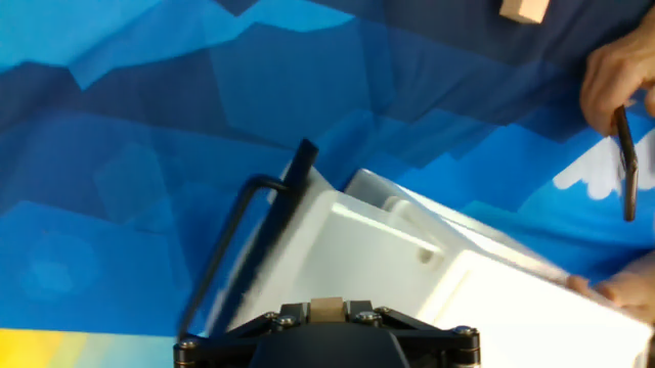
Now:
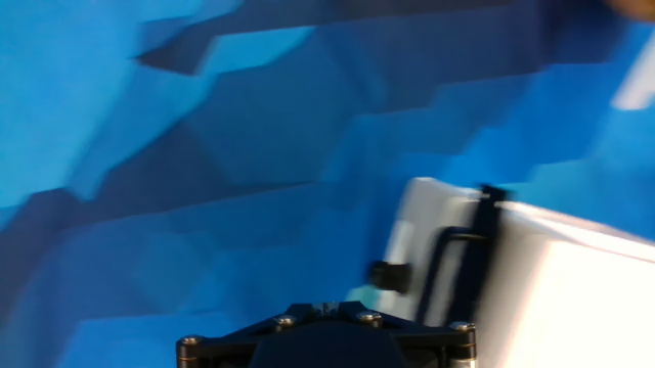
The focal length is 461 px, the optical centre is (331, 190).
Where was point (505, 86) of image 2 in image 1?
[481, 133]
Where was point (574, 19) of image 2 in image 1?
[551, 102]
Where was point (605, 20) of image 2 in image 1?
[572, 112]
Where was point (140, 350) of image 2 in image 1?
[75, 251]
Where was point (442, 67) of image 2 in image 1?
[441, 98]
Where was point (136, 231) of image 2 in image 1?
[118, 136]
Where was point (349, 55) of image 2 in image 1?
[373, 55]
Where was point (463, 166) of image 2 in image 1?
[424, 186]
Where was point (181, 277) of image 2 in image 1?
[144, 195]
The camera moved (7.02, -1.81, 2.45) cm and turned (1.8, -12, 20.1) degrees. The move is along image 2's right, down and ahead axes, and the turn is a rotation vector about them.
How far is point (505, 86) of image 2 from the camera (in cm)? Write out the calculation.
Match in image 1: (481, 133)
Lens distortion: small
Without the rotation = (481, 133) rotated by (-1.8, 12, -20.1) degrees = (564, 73)
Disparity in x = 564 - 505 = 59 px
Pixels from centre = 564 - 331 = 233 px
Depth = (focal length × move right - pixels from centre × move ahead) / disparity = (461 × 7.02 - 233 × 2.45) / 59 = (3236.22 - 570.85) / 59 = 2665.37 / 59 = 45.2 cm
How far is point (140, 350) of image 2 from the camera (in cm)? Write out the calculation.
Match in image 1: (75, 251)
Lens distortion: small
Without the rotation = (75, 251) rotated by (-1.8, 12, -20.1) degrees = (222, 322)
Disparity in x = 222 - 140 = 82 px
Pixels from centre = 222 - 331 = -109 px
Depth = (focal length × move right - pixels from centre × move ahead) / disparity = (461 × 7.02 - (-109) × 2.45) / 82 = (3236.22 - (-267.05)) / 82 = 3503.27 / 82 = 42.7 cm
